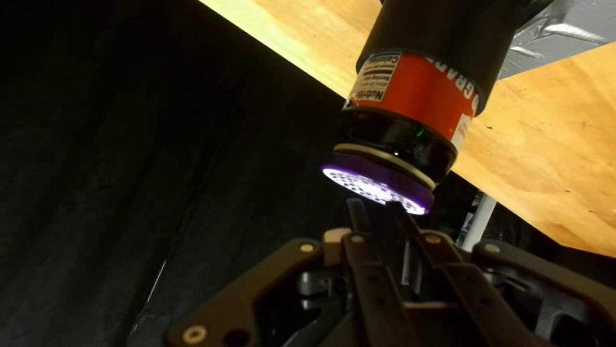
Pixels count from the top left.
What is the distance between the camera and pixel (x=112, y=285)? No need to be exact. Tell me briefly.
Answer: Roughly 28 in from the viewpoint.
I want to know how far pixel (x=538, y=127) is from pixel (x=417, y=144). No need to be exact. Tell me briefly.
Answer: ~10 in
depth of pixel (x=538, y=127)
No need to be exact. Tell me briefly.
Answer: Maybe 14 in.
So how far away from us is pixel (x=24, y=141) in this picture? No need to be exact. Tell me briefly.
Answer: It's 25 in away.
